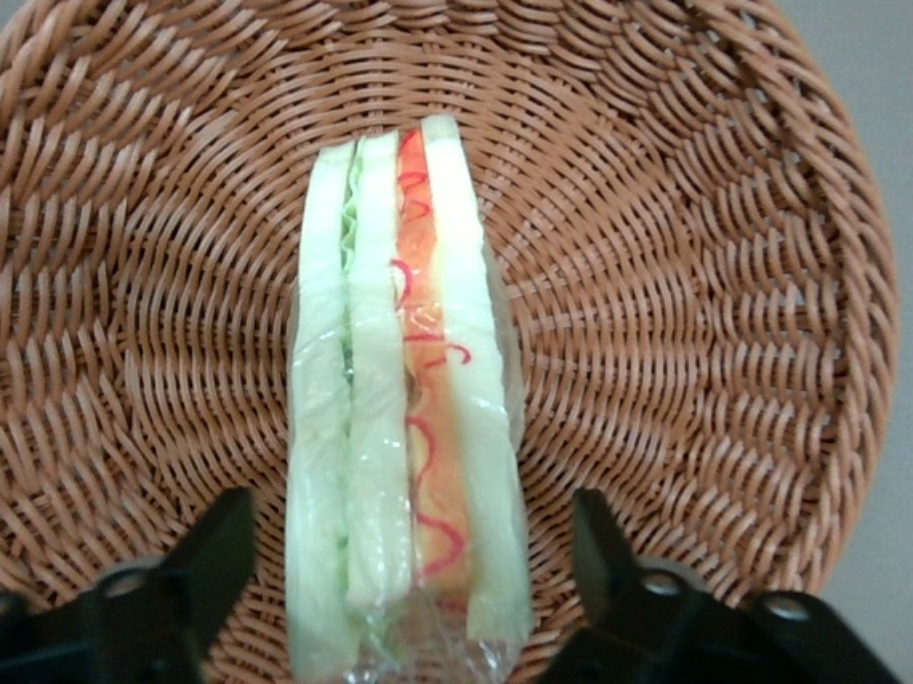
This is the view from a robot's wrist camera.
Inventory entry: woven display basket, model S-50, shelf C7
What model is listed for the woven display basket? The listed model is S-50.
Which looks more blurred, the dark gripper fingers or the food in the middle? The dark gripper fingers
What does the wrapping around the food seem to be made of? It seems to be made of thin, clear plastic.
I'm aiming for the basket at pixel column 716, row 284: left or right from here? Right
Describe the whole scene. A wrapped sandwich with white bread and green and orange-red fillings lies in a round brown woven basket. Two dark gripper fingers reach in from the bottom corners, and a plain grey surface shows at the right edge.
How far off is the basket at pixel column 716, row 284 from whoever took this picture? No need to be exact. 9 inches
